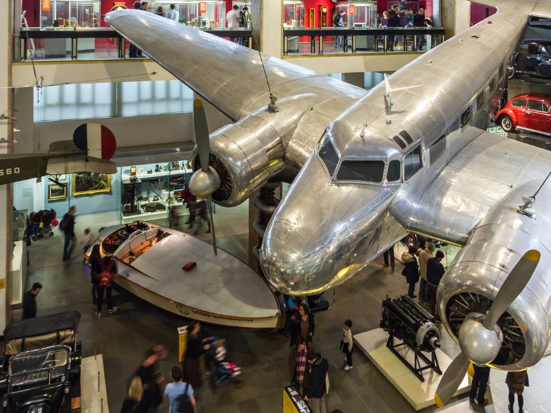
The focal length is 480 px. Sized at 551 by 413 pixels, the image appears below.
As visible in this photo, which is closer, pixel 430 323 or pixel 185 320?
pixel 430 323

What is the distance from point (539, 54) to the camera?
13555 mm

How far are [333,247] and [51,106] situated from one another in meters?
14.1

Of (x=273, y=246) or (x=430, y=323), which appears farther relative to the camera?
(x=430, y=323)

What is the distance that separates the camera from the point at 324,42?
13828 mm

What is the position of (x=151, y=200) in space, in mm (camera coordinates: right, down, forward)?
(-4260, -201, 16344)

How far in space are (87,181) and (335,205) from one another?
12039 mm

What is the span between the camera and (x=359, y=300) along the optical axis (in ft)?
36.7

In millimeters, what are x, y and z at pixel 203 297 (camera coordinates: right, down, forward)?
(-1430, 1799, 9477)

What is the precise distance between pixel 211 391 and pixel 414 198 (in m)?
4.70

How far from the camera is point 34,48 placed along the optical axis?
11.0 meters

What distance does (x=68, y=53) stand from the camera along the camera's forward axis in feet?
37.4

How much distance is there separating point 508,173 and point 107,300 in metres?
8.47

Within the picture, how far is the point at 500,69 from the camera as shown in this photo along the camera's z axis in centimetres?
1000

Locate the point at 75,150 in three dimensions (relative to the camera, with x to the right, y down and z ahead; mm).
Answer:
(-3965, -1112, 9453)

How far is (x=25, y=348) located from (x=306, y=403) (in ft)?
15.1

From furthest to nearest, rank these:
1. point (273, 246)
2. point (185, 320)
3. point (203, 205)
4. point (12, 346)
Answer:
point (203, 205) > point (185, 320) > point (12, 346) > point (273, 246)

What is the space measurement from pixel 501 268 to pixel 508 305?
23.9 inches

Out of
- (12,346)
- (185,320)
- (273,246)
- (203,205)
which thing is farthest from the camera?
(203,205)

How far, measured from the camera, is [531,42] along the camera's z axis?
1406 centimetres

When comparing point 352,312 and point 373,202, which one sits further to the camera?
point 352,312

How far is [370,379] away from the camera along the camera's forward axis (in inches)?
337

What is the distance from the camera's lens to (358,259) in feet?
21.2
